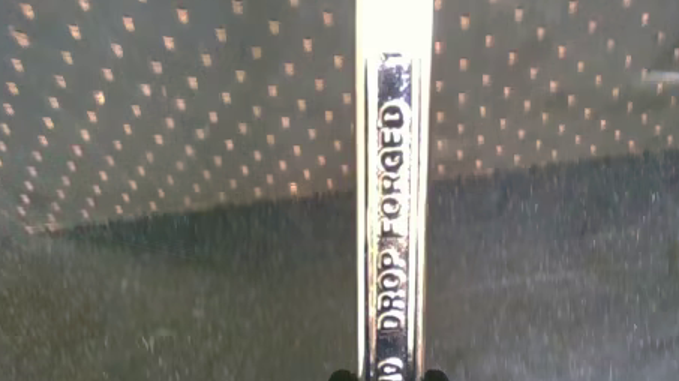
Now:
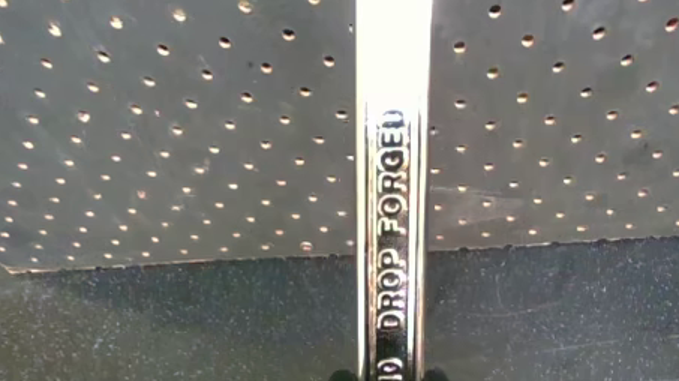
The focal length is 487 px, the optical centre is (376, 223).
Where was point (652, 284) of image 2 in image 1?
[572, 199]
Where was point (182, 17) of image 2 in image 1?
[184, 14]
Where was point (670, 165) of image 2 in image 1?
[582, 106]
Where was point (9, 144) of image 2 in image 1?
[32, 124]
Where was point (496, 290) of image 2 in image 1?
[452, 213]
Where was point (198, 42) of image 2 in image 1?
[198, 34]
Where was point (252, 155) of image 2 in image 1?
[245, 119]
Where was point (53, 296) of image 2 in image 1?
[74, 247]
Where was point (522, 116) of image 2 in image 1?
[464, 74]
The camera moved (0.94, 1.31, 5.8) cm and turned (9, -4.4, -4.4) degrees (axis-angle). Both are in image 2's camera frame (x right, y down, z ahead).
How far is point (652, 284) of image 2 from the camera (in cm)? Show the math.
Match in image 1: (572, 199)
Lens distortion: small
Without the rotation = (572, 199) rotated by (-9, 4.4, 4.4) degrees = (617, 293)
Disparity in x = 617 - 652 = -35 px
Pixels from centre = 617 - 376 = 241 px
Depth = (focal length × move right - pixels from centre × move ahead) / disparity = (487 × 0.94 - 241 × 5.8) / (-35) = (457.78 - 1397.8) / (-35) = -940.02 / (-35) = 26.9 cm
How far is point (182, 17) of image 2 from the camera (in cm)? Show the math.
Match in image 1: (184, 14)
Lens distortion: small
Without the rotation = (184, 14) rotated by (-9, 4.4, 4.4) degrees = (247, 92)
Disparity in y = 92 - 17 = 75 px
Pixels from centre = 92 - 223 = -131 px
Depth = (focal length × move down - pixels from centre × move ahead) / disparity = (487 × 1.31 - (-131) × 5.8) / 75 = (637.97 - (-759.8)) / 75 = 1397.77 / 75 = 18.6 cm
